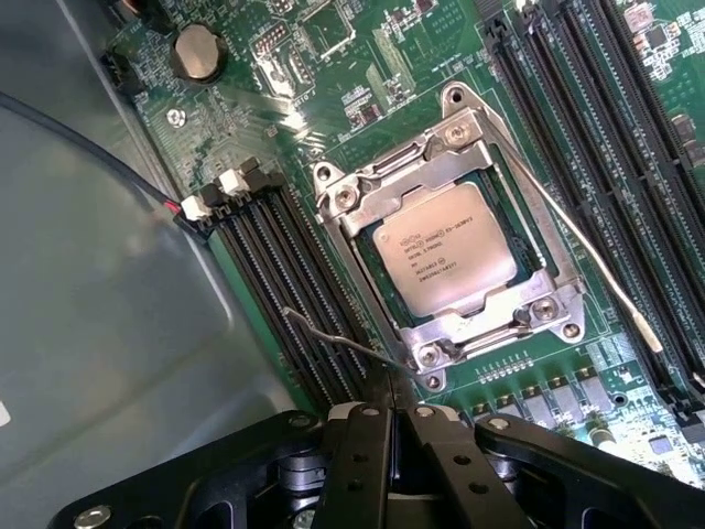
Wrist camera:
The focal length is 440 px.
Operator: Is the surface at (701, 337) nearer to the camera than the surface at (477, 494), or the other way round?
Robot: the surface at (477, 494)
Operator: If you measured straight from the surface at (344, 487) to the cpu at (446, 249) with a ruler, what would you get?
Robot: 9.9 centimeters
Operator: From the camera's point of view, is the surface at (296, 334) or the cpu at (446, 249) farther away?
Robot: the surface at (296, 334)
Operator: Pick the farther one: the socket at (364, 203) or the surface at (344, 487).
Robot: the socket at (364, 203)
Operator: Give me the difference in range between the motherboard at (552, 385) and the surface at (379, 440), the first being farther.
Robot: 6.6 centimeters
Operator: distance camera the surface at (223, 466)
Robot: 8.7 centimeters
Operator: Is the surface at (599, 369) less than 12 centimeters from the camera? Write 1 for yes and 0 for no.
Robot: 0
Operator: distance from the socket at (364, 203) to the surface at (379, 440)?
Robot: 9.1 centimeters
